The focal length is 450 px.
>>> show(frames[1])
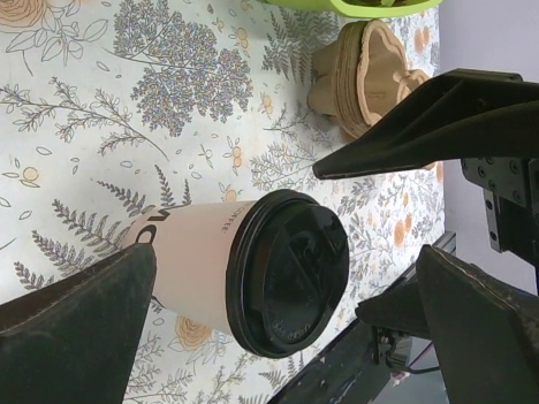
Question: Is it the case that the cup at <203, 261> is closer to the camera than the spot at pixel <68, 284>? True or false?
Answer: False

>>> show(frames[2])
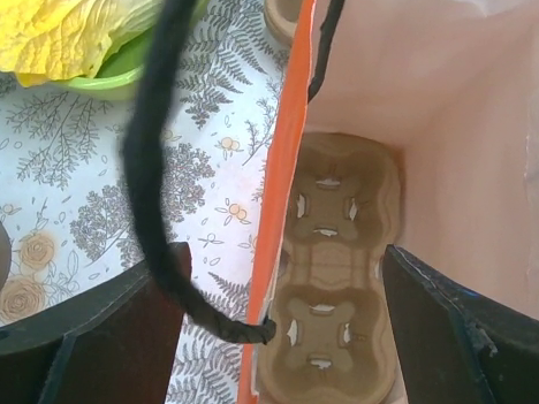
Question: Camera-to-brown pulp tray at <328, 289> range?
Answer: About 36.8 cm

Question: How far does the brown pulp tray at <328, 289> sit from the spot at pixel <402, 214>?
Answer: About 8.6 cm

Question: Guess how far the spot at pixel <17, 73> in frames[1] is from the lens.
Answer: About 23.2 cm

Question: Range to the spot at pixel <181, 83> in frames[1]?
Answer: About 31.9 cm

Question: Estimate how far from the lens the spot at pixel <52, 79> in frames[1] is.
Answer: About 24.7 cm

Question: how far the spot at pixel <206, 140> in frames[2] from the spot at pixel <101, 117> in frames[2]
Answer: About 9.4 cm

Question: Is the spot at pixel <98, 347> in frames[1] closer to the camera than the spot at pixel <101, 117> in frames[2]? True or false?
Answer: True

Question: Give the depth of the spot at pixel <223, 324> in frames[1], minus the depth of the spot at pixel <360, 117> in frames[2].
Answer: -11.5 cm

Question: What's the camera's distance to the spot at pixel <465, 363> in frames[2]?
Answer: About 8.1 cm

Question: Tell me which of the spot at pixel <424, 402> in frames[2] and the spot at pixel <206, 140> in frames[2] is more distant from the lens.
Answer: The spot at pixel <206, 140> in frames[2]

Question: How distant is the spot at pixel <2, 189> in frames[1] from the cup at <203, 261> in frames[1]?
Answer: About 10.6 cm

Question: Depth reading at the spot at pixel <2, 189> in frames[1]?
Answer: About 23.0 cm

